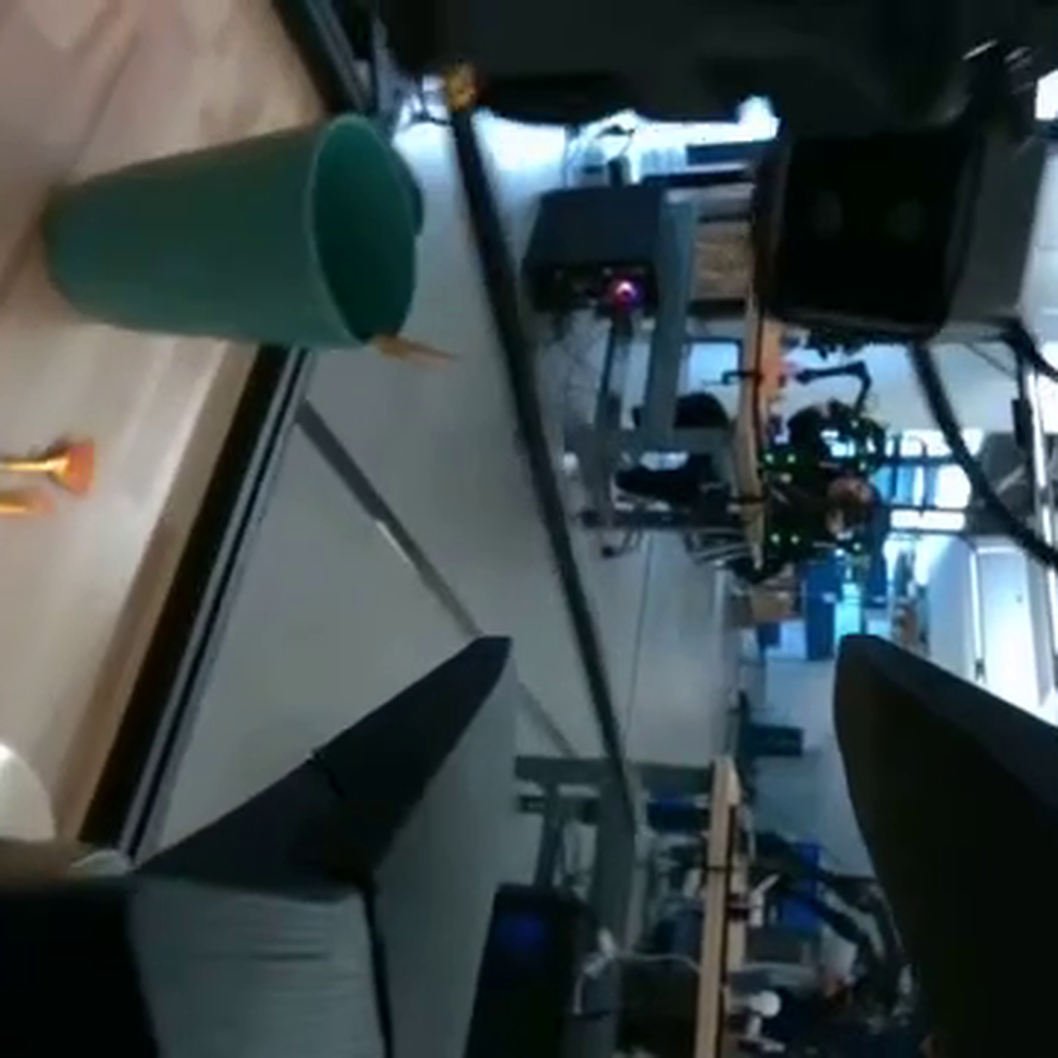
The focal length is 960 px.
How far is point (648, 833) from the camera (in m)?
3.234
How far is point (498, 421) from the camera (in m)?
3.299
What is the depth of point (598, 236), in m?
3.532
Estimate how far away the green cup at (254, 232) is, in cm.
36.1
